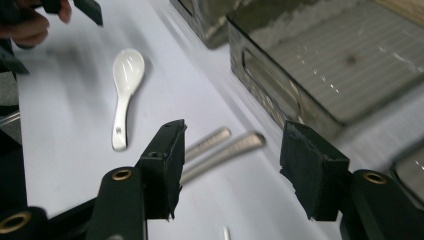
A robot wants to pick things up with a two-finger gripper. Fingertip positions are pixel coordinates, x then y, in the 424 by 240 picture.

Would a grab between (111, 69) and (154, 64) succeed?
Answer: Yes

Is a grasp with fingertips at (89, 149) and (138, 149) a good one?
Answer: No

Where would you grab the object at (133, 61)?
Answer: [[105, 83], [156, 75]]

